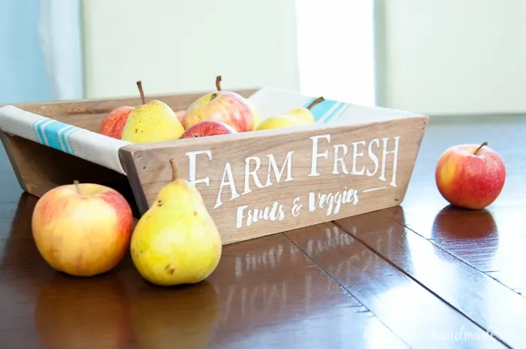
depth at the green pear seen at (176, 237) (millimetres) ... 874
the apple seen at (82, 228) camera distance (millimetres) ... 897
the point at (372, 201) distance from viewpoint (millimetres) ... 1111
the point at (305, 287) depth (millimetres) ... 879
